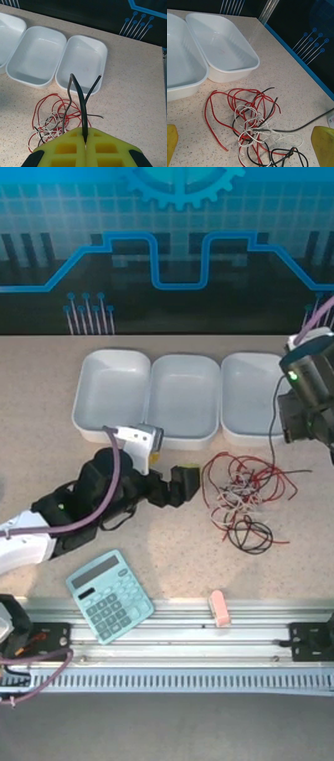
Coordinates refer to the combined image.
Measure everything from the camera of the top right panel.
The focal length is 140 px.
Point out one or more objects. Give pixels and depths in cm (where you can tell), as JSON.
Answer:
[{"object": "knot", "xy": [252, 128], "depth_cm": 30.5}, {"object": "taut black strand", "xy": [312, 120]}]

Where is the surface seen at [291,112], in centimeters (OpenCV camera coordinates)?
(12.5, 8.9, 42.1)

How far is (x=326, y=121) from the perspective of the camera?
1.547 ft

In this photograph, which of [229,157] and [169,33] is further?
[169,33]

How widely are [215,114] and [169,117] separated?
95 millimetres

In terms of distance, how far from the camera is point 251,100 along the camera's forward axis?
1.239 feet

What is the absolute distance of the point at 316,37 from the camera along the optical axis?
0.63 m

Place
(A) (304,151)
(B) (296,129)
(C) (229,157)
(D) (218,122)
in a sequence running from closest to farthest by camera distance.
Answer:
1. (C) (229,157)
2. (D) (218,122)
3. (A) (304,151)
4. (B) (296,129)

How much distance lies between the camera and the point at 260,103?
1.268 feet

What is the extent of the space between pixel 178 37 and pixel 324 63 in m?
0.60

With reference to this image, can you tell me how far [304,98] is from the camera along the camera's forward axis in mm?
494

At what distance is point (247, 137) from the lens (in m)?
0.29

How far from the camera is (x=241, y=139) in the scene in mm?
289

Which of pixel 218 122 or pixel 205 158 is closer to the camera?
pixel 205 158

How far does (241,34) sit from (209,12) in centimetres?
25.0

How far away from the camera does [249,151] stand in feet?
0.95

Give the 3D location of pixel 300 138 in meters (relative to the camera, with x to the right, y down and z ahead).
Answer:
(0.136, 0.149, 0.376)

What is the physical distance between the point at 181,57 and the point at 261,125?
10.87 inches
